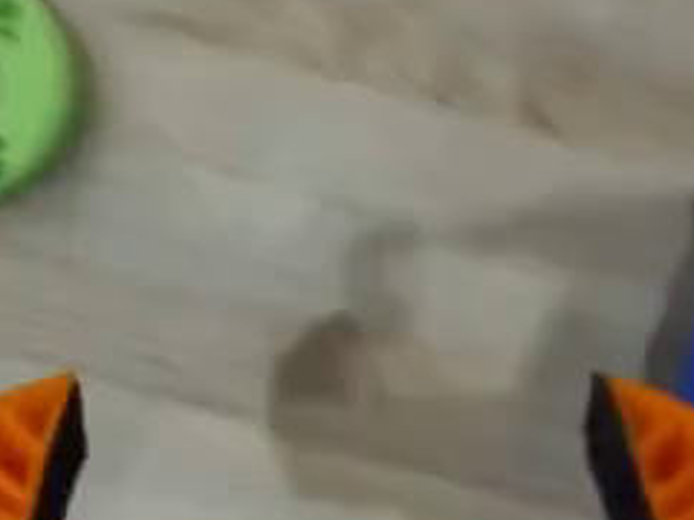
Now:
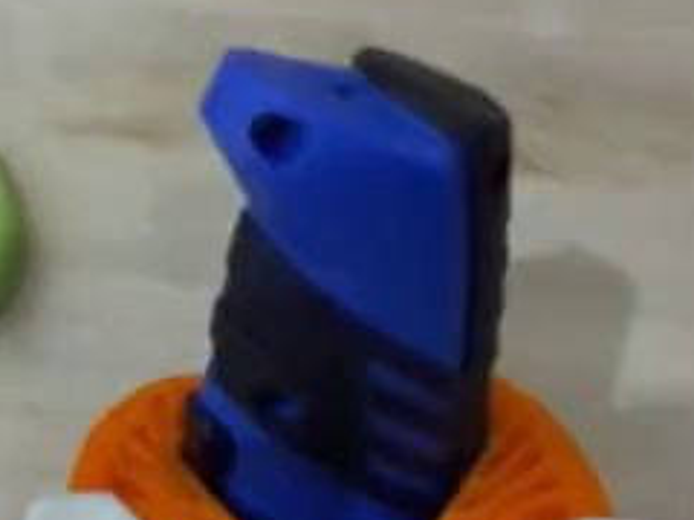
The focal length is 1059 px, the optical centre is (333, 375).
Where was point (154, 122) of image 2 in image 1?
[221, 28]
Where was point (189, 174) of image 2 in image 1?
[247, 79]
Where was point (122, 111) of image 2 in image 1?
[191, 7]
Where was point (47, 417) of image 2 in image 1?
[86, 280]
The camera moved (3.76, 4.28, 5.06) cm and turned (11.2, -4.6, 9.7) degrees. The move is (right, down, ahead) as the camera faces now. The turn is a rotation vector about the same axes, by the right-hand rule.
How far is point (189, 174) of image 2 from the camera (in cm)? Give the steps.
Same point in image 1: (247, 79)
Lens distortion: small
Corrected for the turn = (247, 79) rotated by (-11.2, 4.6, -9.7) degrees = (304, 304)
Shift in y = 304 − 174 = 130 px
Pixels from centre = 304 − 375 = -71 px
Depth = (focal length × move down − pixels from centre × move ahead) ÷ shift = (1059 × 4.28 − (-71) × 5.06) ÷ 130 = (4532.52 − (-359.26)) ÷ 130 = 4891.78 ÷ 130 = 37.6 cm
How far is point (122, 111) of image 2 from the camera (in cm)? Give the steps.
Same point in image 1: (191, 7)
Lens distortion: small
Corrected for the turn = (191, 7) rotated by (-11.2, 4.6, -9.7) degrees = (241, 248)
Shift in y = 248 − 111 = 137 px
Pixels from centre = 248 − 375 = -127 px
Depth = (focal length × move down − pixels from centre × move ahead) ÷ shift = (1059 × 4.28 − (-127) × 5.06) ÷ 137 = (4532.52 − (-642.62)) ÷ 137 = 5175.14 ÷ 137 = 37.8 cm
